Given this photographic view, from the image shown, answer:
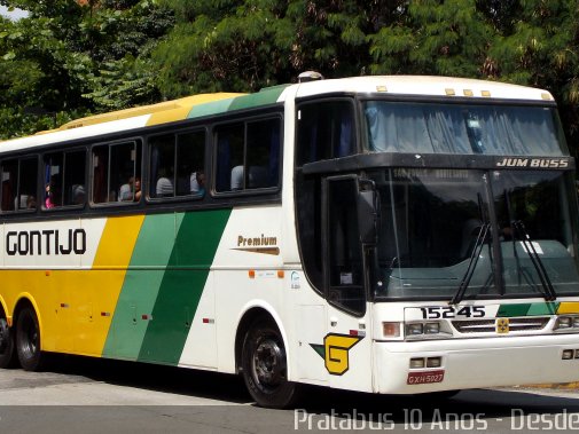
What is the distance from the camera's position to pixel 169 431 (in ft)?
37.0

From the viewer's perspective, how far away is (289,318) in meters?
12.5

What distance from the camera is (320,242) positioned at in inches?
479

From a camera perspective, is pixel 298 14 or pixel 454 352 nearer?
pixel 454 352

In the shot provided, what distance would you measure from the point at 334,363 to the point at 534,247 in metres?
2.26

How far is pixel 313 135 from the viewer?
486 inches

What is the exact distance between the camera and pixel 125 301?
1555 cm

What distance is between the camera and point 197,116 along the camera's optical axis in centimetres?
1428

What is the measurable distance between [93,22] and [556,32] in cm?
2070

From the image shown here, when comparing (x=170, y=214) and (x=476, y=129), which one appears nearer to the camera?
(x=476, y=129)

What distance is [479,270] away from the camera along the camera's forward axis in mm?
11648

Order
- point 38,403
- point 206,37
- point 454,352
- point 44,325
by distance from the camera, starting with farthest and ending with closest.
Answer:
point 206,37 > point 44,325 > point 38,403 > point 454,352

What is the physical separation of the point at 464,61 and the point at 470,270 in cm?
738

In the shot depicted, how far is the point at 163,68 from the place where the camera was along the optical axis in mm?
21741

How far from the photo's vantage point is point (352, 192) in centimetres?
1174

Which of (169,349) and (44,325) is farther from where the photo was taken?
(44,325)

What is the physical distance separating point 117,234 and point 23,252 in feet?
8.92

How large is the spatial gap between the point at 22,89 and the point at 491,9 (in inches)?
728

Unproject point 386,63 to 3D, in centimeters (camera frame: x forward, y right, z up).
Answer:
(1866, 148, 233)

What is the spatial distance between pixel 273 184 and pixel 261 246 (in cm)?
68

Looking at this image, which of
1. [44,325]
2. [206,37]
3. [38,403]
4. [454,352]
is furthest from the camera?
[206,37]

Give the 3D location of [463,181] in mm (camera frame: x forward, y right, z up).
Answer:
(11835, 1674, 341)

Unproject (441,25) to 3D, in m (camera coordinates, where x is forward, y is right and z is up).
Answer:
(18.35, 2.27, 2.85)
